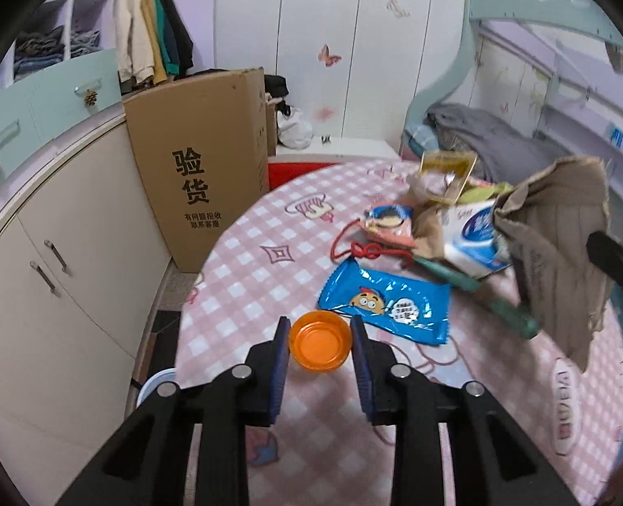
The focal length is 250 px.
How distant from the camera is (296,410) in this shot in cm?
12.5

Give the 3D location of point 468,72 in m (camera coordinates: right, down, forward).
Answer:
(0.946, -1.124, 1.001)

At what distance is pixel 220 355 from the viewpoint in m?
0.148

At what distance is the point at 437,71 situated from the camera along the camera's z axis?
3.406 feet

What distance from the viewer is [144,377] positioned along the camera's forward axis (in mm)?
712

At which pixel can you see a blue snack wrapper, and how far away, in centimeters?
[384, 302], 17.2 centimeters

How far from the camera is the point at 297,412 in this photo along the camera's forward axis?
124mm

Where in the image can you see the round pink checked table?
[243, 282]

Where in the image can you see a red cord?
(369,251)

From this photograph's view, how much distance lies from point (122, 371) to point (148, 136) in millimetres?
797

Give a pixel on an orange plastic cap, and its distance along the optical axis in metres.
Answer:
(321, 346), 0.112 metres

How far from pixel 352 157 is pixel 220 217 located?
69.3cm

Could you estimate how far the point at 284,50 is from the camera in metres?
0.997

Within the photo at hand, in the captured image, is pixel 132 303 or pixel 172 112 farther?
pixel 132 303

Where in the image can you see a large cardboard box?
(202, 160)

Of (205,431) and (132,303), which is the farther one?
(132,303)

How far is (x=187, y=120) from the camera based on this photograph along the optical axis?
0.622m

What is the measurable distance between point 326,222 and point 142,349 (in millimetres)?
939

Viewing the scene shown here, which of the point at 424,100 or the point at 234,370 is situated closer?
the point at 234,370

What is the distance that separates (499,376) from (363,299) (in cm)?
12.7

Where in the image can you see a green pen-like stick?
(479, 294)

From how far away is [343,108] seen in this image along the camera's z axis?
4.128 ft

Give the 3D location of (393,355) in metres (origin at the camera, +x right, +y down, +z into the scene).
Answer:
(0.031, 0.039, 0.086)
